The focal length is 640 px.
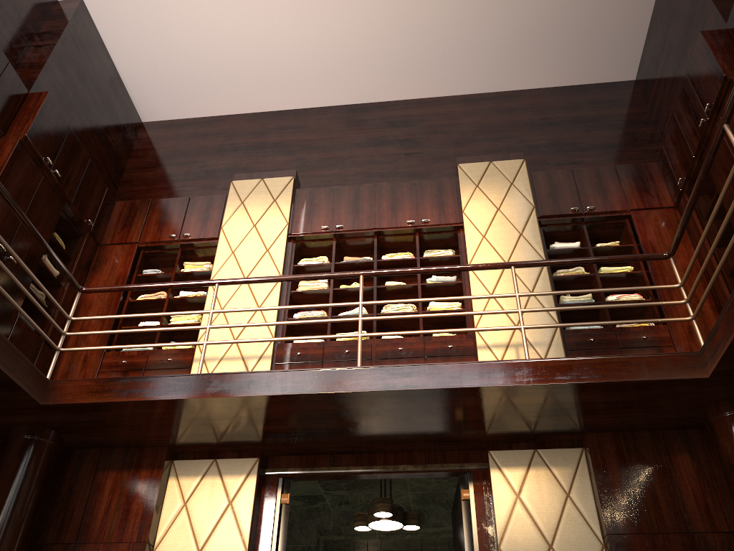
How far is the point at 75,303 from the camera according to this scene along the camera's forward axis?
4286 millimetres

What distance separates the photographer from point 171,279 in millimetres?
5418

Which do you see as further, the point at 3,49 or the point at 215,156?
the point at 215,156

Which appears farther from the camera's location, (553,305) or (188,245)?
(188,245)

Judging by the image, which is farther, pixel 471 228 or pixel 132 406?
pixel 471 228

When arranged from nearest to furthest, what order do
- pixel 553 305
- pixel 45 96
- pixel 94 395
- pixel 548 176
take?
pixel 94 395, pixel 553 305, pixel 45 96, pixel 548 176

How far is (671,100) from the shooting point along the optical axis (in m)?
5.79

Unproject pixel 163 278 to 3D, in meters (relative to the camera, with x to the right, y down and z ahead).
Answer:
(-1.78, 0.03, 5.55)

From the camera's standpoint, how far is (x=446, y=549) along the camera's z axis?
18.2 feet

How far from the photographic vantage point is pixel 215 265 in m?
5.30

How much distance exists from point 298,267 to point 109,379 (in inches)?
77.5

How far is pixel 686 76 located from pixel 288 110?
4.03m

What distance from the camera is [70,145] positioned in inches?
208

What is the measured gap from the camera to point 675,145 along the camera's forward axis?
5098 mm

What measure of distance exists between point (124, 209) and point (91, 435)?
2491 mm

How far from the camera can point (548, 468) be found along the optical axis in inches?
156

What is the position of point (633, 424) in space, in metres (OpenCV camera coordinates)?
(1.62, 0.90, 3.86)

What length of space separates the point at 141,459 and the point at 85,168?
8.79 ft

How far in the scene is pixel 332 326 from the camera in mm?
5051

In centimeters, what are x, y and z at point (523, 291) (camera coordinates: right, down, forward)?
(118, 12, 478)

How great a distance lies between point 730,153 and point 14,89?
5218mm

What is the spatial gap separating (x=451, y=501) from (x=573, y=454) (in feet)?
5.29

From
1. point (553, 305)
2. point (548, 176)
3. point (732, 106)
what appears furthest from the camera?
point (548, 176)
